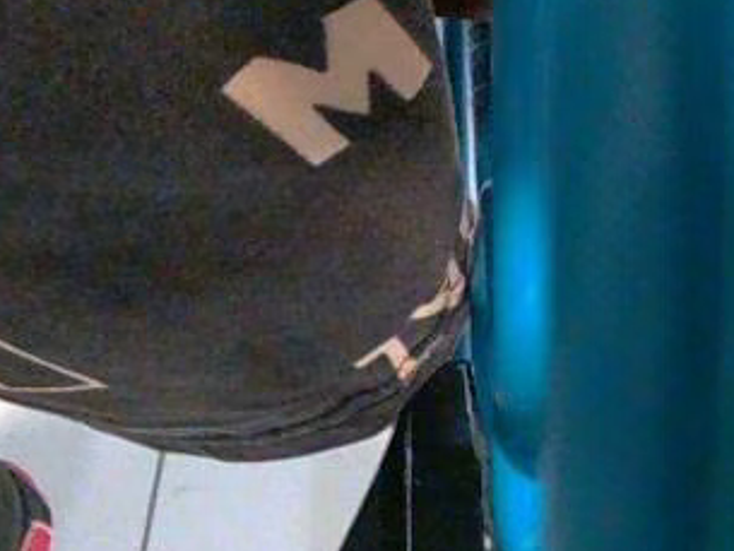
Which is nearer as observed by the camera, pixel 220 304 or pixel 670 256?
pixel 670 256

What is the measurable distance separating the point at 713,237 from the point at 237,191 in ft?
0.14

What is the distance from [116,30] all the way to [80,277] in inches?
1.09

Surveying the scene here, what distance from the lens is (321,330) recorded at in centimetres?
10.3

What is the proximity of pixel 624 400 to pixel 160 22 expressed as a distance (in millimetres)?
40

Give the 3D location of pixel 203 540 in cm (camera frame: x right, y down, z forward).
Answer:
(-10.8, 17.5, 65.5)

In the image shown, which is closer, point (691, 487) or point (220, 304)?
point (691, 487)

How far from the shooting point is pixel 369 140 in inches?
3.14

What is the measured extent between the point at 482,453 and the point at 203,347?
0.03m

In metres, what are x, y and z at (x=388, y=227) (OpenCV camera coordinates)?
(0.002, -0.005, 0.090)

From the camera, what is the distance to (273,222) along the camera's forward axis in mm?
83

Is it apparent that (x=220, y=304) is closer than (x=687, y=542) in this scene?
No

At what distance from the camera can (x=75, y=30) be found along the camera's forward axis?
2.56 inches

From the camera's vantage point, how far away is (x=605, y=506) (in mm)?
52

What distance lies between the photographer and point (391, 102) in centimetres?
7.8

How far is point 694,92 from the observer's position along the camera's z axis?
44mm

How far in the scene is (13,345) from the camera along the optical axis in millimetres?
97
